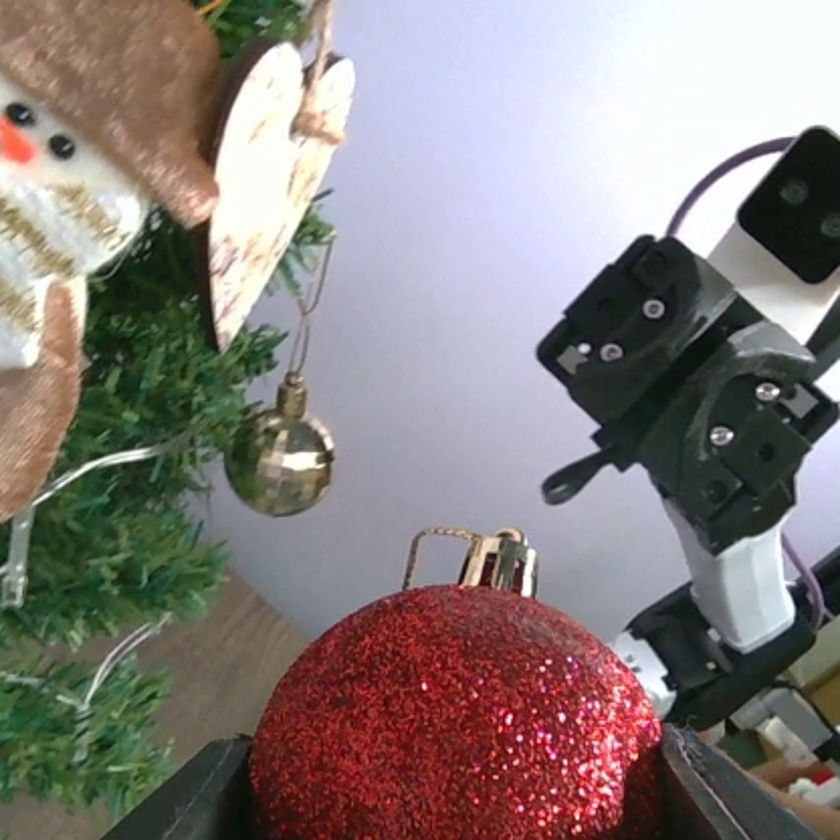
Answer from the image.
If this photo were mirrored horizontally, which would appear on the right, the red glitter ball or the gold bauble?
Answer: the gold bauble
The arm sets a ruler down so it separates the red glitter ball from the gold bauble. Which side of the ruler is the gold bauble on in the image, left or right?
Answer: left
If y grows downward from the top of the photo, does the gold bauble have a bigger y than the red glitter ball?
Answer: no
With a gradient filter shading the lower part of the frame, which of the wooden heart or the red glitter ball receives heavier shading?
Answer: the red glitter ball
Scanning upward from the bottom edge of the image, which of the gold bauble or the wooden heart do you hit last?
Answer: the wooden heart
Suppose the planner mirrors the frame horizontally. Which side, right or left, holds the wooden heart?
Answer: right
